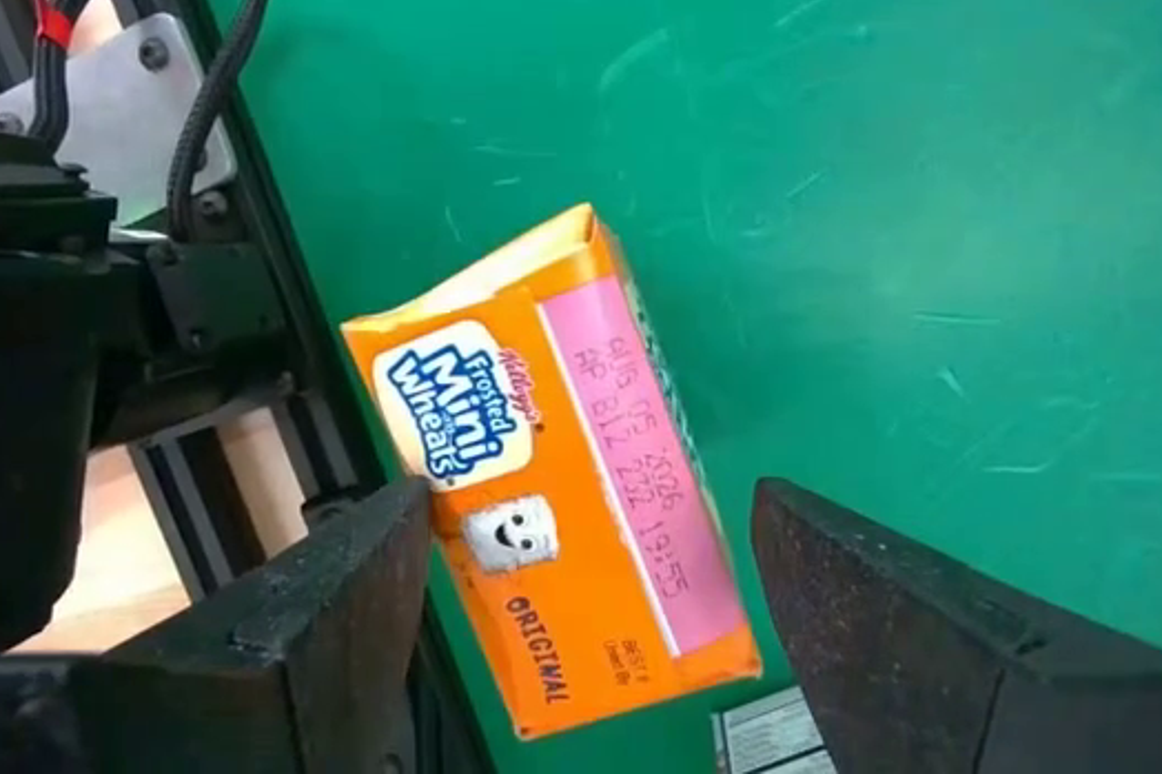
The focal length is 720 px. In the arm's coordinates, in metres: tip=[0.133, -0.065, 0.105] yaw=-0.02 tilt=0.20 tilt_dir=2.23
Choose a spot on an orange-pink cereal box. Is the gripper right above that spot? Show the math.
Orange-pink cereal box: at (555, 497)
Going straight down, the gripper lands at: (593, 506)
Gap right in the image ~ -0.005 m
Gap up in the image ~ 0.004 m
Image right, in the arm's axes = (cos(yaw), sin(yaw)) = (cos(-0.02), sin(-0.02)) = (1.000, -0.020)
Image up, in the arm's axes = (-sin(yaw), cos(yaw)) = (0.020, 1.000)
Move = gap right * image right + gap up * image up = -0.005 * (1.000, -0.020) + 0.004 * (0.020, 1.000) = (-0.005, 0.004) m
Goal = tip + move = (0.133, -0.065) + (-0.005, 0.004) = (0.128, -0.061) m
Distance to move = sqrt((-0.005)**2 + 0.004**2) = 0.006 m
Lined up (within 0.02 m)? 0.006 < 0.02, so yes
